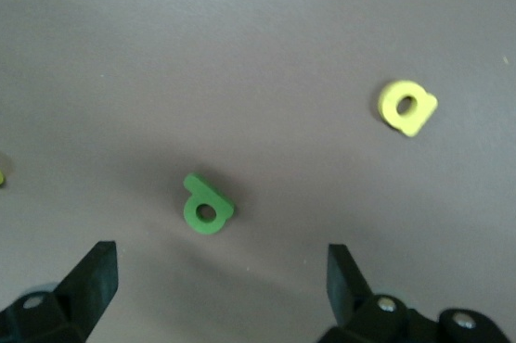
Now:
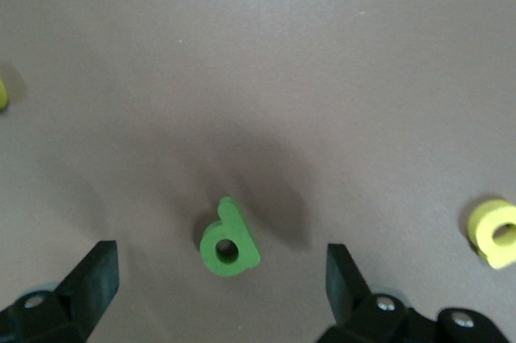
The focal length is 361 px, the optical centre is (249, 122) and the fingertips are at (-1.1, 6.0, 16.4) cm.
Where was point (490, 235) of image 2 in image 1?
[395, 111]
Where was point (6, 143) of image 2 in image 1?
[16, 206]
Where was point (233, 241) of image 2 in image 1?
[207, 204]
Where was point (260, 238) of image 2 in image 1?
[229, 193]
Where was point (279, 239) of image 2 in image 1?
[247, 189]
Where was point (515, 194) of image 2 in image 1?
[403, 71]
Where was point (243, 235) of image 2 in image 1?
[212, 196]
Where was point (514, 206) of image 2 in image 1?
[404, 81]
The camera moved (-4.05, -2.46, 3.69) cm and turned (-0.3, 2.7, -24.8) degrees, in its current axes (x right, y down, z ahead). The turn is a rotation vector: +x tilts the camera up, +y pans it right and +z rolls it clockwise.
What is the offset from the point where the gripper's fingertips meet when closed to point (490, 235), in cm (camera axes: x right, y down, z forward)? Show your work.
Same point in image 1: (395, 111)
Lens distortion: small
Without the rotation = (395, 111) rotated by (0.3, -2.7, 24.8) degrees = (368, 167)
Parallax in x = 368 - 490 = -122 px
Pixels from centre = 368 - 249 = 119 px
Depth = (focal length · move right - pixels from centre · move ahead) / parallax = (361 · (-4.05) - 119 · 3.69) / (-122) = (-1462.05 - 439.11) / (-122) = -1901.16 / (-122) = 15.6 cm
Right of the camera ≈ 10.6 cm
Down from the camera ≈ 5.0 cm
From the fingertips = (right, down, depth) - fingertips = (10.6, 5.0, 15.6) - (-1.1, 6.0, 16.4) = (11.7, -1.0, -0.8) cm
Between the fingers? no
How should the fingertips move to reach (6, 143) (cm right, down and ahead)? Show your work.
Same point in image 1: (16, 206)
Lens distortion: small
Without the rotation = (16, 206) rotated by (0.3, -2.7, 24.8) degrees = (-22, 94)
Parallax in y = 94 - 143 = -49 px
Pixels from centre = 94 - 122 = -28 px
Depth = (focal length · move down - pixels from centre · move ahead) / parallax = (361 · (-2.46) - (-28) · 3.69) / (-49) = (-888.06 - (-103.32)) / (-49) = -784.74 / (-49) = 16.0 cm
Right of the camera = (x - centre x) · depth / focal length = (6 - 249) · 16.0 / 361 = -10.8 cm
Down from the camera = (y - centre y) · depth / focal length = (143 - 122) · 16.0 / 361 = 0.9 cm
From the fingertips = (right, down, depth) - fingertips = (-10.8, 0.9, 16.0) - (-1.1, 6.0, 16.4) = (-9.7, -5.1, -0.4) cm
Between the fingers? no
